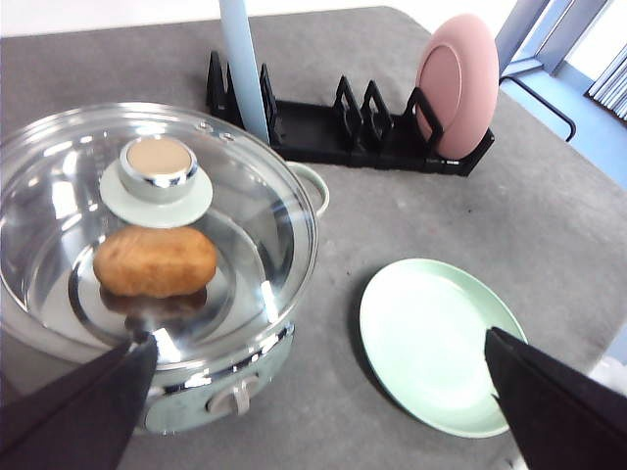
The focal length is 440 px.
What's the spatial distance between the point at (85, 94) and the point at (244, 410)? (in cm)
47.9 centimetres
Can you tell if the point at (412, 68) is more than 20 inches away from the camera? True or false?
True
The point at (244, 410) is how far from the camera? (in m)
0.309 metres
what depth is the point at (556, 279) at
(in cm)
62.4 centimetres
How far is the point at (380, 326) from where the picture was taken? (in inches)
19.1 inches
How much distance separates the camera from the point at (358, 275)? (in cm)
52.7 centimetres
